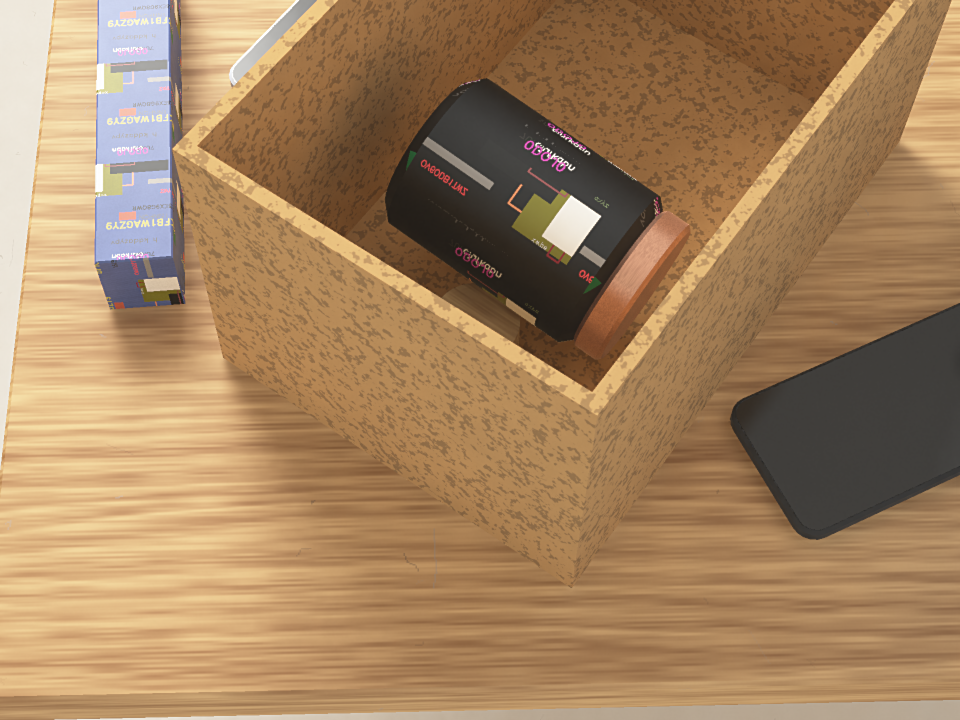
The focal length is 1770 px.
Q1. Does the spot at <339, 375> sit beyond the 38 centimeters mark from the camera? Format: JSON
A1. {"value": true}

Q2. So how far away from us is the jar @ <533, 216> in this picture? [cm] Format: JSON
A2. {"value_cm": 76.0}

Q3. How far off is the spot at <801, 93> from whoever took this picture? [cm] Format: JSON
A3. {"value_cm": 91.6}

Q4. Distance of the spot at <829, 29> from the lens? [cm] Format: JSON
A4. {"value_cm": 86.6}

